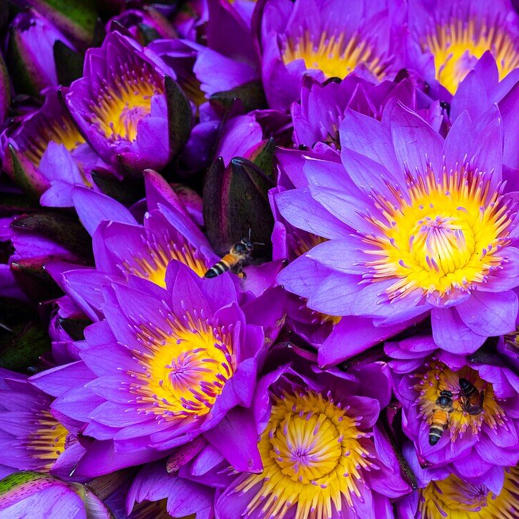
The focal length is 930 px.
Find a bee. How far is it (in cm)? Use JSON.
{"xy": [441, 415], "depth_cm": 22.3}
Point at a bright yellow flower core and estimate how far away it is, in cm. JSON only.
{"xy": [440, 233], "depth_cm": 22.5}
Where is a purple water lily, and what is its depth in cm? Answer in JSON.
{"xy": [423, 233], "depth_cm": 22.7}
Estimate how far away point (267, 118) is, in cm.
25.8
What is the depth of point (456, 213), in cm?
23.5
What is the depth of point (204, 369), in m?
0.222
